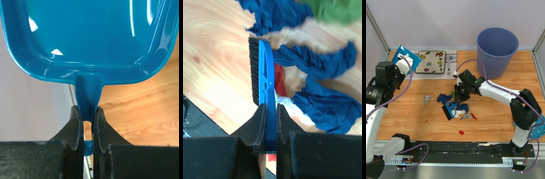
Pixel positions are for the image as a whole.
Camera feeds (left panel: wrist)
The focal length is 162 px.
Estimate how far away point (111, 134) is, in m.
0.084
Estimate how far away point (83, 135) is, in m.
0.084
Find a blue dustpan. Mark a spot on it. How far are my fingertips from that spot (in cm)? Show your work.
Where the fingertips would meet: pixel (89, 110), depth ~ 14.9 cm
Blue dustpan: pixel (90, 37), depth ~ 12.3 cm
Ahead = object depth - fingertip depth = 12.3 - 14.9 = -2.6 cm
Right of the fingertips ~ 0.1 cm
Down from the fingertips ~ -5.8 cm
Total distance = sqrt(ahead**2 + right**2 + down**2) = sqrt((-2.6)**2 + 0.1**2 + (-5.8)**2) = 6.4 cm
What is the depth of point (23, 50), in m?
0.118
